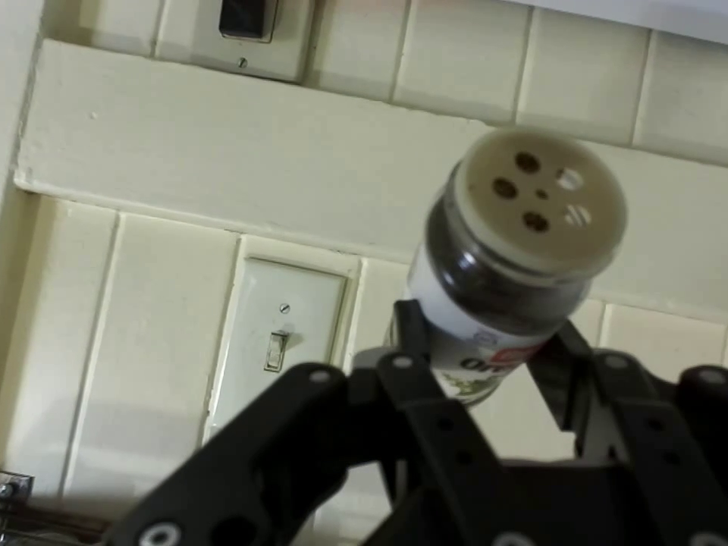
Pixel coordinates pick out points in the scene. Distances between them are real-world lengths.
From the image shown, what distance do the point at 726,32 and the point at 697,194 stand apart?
0.10m

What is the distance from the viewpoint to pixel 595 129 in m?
0.37

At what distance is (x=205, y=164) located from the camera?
34.2 centimetres

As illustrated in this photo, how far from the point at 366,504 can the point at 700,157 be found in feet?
1.04

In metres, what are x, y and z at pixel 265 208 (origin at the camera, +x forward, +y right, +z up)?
(0.342, -0.061, 0.040)

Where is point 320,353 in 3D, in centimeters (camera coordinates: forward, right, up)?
(34.8, -2.7, -5.1)

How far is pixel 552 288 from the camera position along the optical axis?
121 millimetres

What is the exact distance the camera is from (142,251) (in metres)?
0.35

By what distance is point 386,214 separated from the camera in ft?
1.13

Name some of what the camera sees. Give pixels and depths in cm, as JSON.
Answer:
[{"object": "spice jar", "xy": [463, 300], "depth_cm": 13.2}, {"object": "light switch", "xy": [277, 352], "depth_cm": 34.8}]

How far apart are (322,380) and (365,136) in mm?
254

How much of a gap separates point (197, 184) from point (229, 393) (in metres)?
0.13

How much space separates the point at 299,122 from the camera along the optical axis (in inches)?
13.60

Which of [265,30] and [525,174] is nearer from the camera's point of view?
[525,174]

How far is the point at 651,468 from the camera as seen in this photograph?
0.08m

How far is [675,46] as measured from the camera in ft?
1.21

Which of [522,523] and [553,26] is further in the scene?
[553,26]
